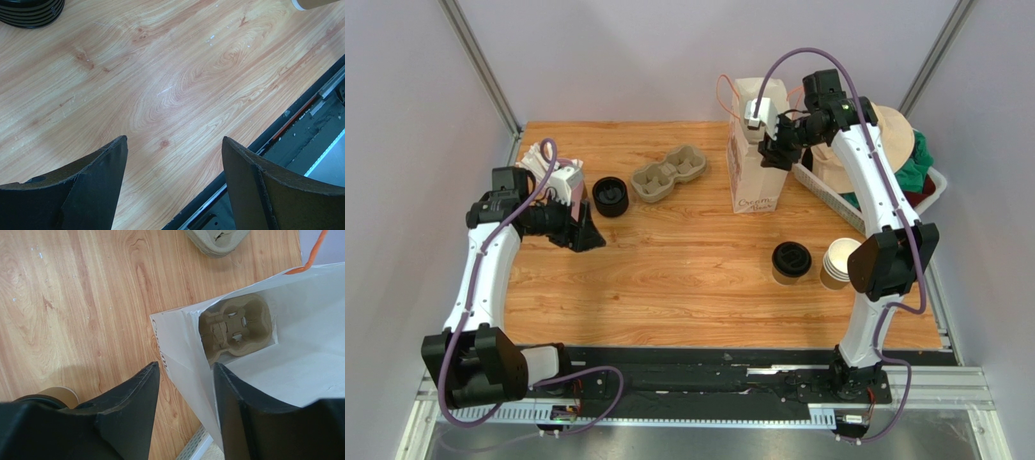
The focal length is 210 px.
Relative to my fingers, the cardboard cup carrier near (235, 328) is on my right.
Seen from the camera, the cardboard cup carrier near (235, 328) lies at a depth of 406 millimetres.
